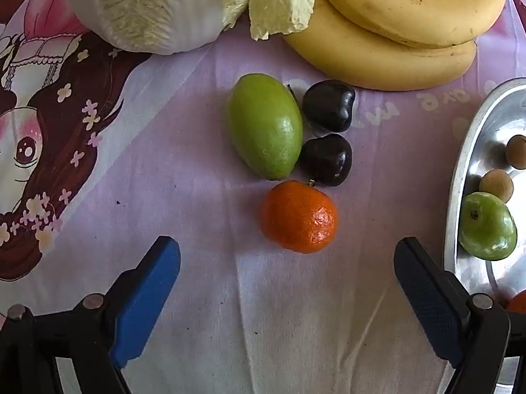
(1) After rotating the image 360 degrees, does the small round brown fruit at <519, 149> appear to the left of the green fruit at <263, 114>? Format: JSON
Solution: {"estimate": "no"}
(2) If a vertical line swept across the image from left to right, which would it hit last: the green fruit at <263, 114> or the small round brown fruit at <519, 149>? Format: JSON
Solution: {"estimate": "the small round brown fruit"}
